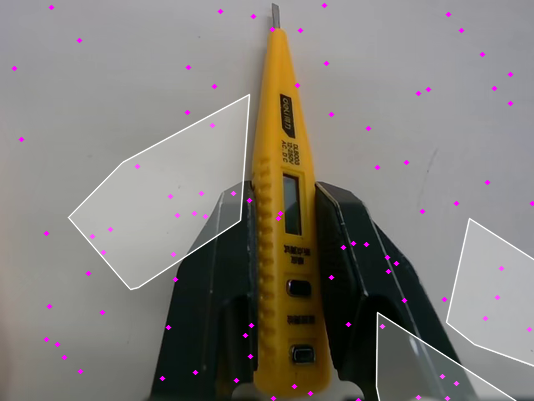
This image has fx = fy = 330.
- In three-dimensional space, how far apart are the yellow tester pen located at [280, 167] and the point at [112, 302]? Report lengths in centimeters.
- Around 5.5 cm, point to point.
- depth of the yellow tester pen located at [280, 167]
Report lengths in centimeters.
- Close to 8.8 cm.
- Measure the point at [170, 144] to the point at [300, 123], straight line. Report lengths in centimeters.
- Straight line: 4.0 cm.
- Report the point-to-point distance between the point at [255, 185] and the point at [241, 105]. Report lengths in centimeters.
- 3.0 cm or so.
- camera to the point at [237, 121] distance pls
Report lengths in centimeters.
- Roughly 10.2 cm from the viewpoint.
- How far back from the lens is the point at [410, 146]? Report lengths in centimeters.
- 10.6 cm from the camera.
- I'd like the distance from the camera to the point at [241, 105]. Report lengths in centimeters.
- It's about 10.4 cm away.
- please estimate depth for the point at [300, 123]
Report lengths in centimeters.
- Looks like 9.8 cm.
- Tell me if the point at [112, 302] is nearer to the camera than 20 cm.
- yes
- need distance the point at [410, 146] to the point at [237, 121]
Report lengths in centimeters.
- ~5.6 cm
